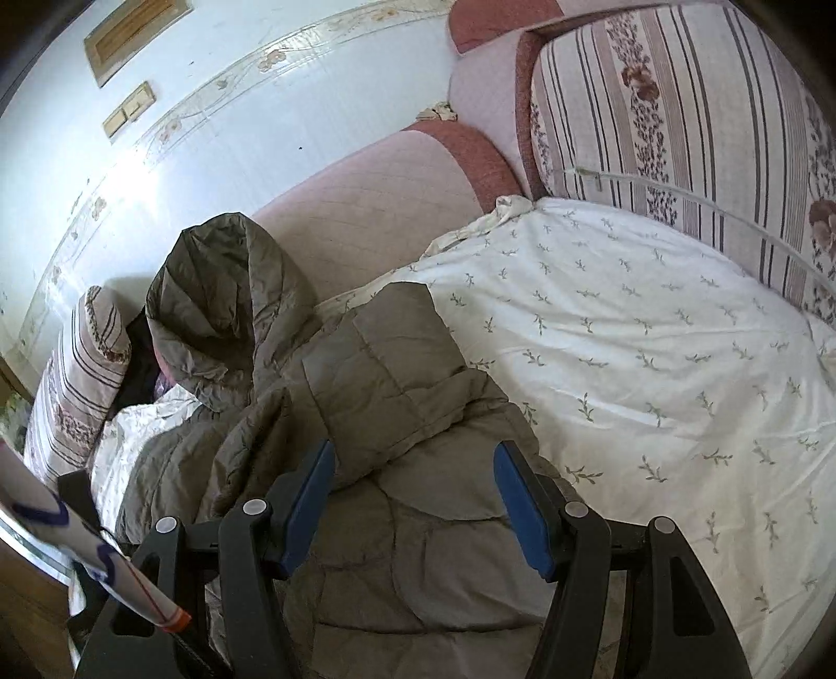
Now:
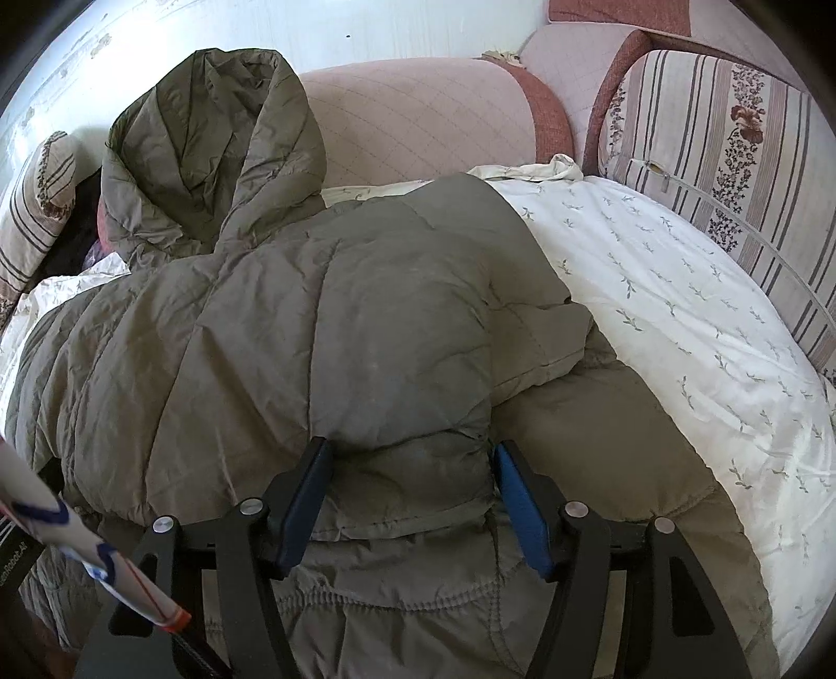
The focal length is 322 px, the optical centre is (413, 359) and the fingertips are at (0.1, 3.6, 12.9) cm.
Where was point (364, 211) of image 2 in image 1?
[334, 338]
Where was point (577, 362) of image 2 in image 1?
[457, 417]
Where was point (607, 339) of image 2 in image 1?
[500, 387]
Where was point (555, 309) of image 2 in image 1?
[438, 385]
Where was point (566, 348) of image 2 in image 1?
[443, 411]
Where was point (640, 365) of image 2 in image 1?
[538, 397]
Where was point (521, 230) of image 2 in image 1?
[429, 322]
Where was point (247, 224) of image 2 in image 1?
[269, 357]
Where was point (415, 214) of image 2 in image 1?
[358, 334]
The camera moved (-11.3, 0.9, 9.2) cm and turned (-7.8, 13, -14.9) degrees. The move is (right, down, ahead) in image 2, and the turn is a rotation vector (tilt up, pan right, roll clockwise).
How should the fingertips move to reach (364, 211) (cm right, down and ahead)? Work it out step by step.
Same point in image 1: (334, 338)
Lens distortion: small
Corrected for the turn = (334, 338) rotated by (7.8, -13, 14.9) degrees = (264, 258)
Shift in x = 264 − 364 = -100 px
Pixels from centre = 264 − 413 = -149 px
Depth = (focal length × move right − pixels from centre × move ahead) ÷ shift = (322 × (-11.3) − (-149) × 9.2) ÷ (-100) = (-3638.6 − (-1370.8)) ÷ (-100) = -2267.8 ÷ (-100) = 22.7 cm
Right of the camera ≈ -3.8 cm
Down from the camera ≈ -11.4 cm
From the fingertips = (right, down, depth) − fingertips = (-3.8, -11.4, 22.7) − (0.1, 3.6, 12.9) = (-3.9, -15.0, 9.8) cm
Between the fingers? no
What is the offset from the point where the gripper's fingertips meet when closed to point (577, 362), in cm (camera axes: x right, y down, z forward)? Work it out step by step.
Same point in image 1: (457, 417)
Lens distortion: too large to triangulate
Depth by eye ≈ 14.9 cm
Right of the camera ≈ 8.3 cm
Down from the camera ≈ 0.1 cm
From the fingertips = (right, down, depth) − fingertips = (8.3, 0.1, 14.9) − (0.1, 3.6, 12.9) = (8.2, -3.5, 2.0) cm
Between the fingers? no
